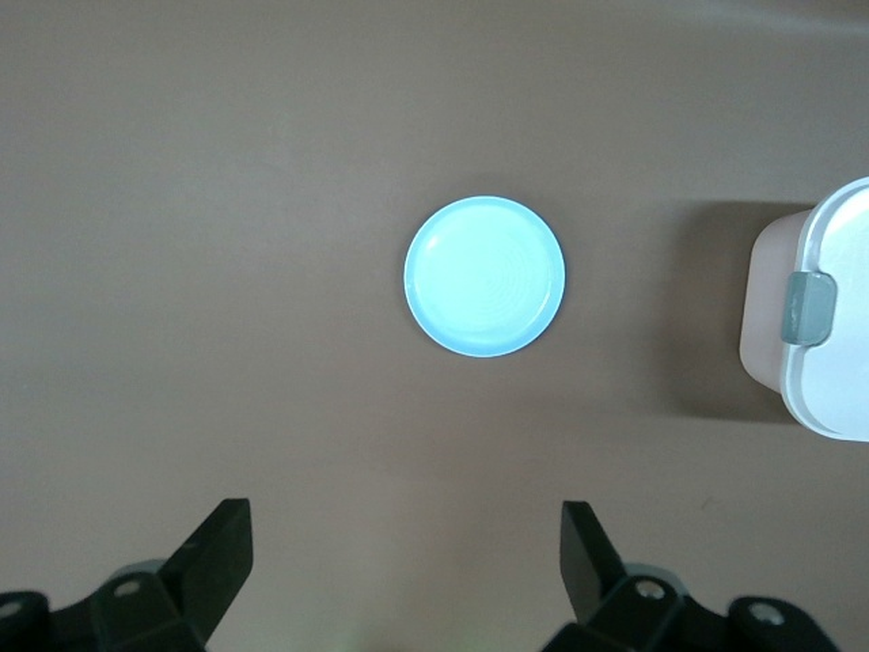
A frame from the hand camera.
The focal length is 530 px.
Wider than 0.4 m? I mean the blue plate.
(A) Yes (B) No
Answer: B
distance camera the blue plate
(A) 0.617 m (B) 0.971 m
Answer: A
